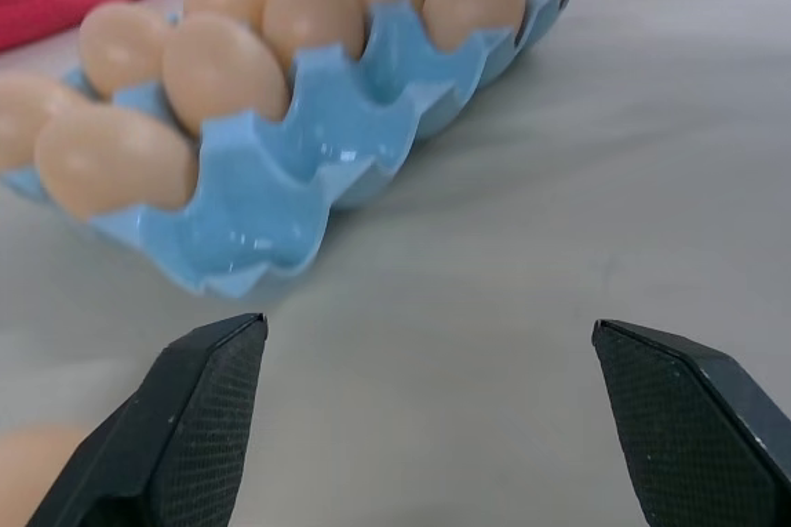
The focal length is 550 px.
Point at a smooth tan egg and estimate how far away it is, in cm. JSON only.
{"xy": [222, 71], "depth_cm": 18.5}
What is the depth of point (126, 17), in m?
0.20
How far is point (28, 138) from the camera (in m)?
0.17
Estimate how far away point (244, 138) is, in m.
0.17
